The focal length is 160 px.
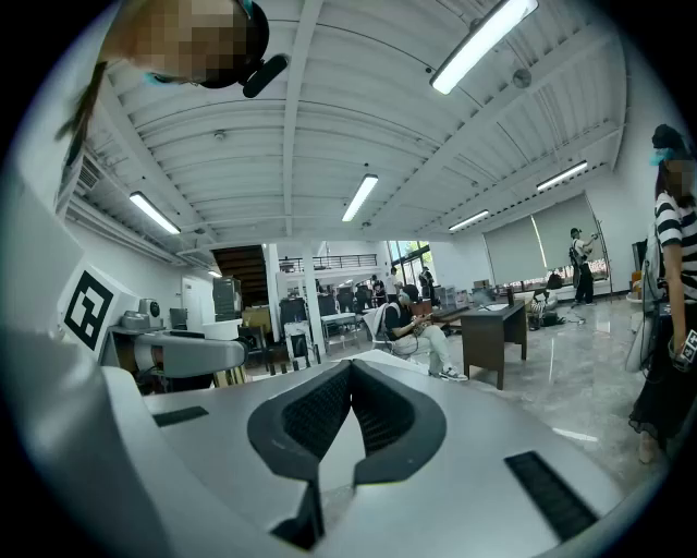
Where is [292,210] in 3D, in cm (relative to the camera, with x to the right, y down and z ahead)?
(-115.0, -131.7, 290.6)

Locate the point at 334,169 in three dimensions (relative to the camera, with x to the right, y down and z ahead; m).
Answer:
(-0.249, -1.576, 2.080)

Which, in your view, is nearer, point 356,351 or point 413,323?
point 413,323

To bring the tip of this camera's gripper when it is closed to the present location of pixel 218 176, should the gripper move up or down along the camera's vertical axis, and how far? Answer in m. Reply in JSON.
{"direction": "up", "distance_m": 1.468}

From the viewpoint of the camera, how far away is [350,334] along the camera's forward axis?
4.040 meters

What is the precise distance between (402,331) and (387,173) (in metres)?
2.317

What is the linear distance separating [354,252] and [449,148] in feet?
13.131

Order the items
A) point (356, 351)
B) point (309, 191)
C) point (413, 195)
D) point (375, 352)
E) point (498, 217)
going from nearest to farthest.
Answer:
point (375, 352) → point (309, 191) → point (413, 195) → point (356, 351) → point (498, 217)

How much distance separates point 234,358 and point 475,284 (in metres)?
6.198

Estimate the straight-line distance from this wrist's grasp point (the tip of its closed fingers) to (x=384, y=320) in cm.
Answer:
192.1

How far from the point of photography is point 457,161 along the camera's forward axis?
200.0cm

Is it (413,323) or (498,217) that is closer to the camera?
(413,323)

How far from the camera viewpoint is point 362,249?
5.443m

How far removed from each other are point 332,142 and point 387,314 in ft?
7.165

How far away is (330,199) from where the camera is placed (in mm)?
2804

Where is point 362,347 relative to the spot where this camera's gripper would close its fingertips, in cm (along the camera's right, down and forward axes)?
(23.0, 148.2, 342.8)

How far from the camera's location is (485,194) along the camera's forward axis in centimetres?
280.7

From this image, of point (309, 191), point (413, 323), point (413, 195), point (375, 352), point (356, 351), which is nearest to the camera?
point (375, 352)

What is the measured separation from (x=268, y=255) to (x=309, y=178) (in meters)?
2.165

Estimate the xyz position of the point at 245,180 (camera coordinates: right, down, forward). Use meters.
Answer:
(-1.530, -1.420, 1.890)

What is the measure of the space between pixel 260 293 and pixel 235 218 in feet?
7.251

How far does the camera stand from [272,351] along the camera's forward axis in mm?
3063

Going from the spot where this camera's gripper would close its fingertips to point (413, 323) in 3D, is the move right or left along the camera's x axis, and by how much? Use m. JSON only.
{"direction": "right", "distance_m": 0.697}

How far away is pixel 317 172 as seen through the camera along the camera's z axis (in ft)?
6.824

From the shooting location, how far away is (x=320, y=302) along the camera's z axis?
148.30 inches

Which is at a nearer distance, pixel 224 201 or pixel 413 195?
pixel 224 201

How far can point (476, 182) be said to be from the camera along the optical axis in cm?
248.8
